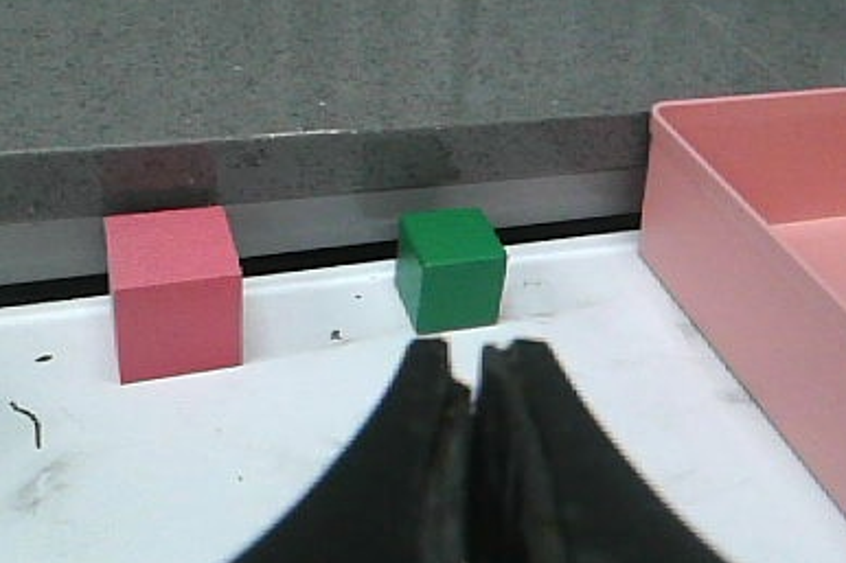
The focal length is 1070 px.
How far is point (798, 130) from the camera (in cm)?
68.2
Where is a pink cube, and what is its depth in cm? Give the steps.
Pixel: (174, 263)
Edge pixels: (168, 210), (184, 374)
Size in the image = sqrt((184 - 168)^2 + (374 - 210)^2) = 165 px
Actual size: about 8.3 cm
Distance = focal length * actual size / size in the image = 1070 * 8.3 / 165 = 53.8 cm
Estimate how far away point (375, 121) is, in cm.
59.7
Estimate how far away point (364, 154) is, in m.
0.60
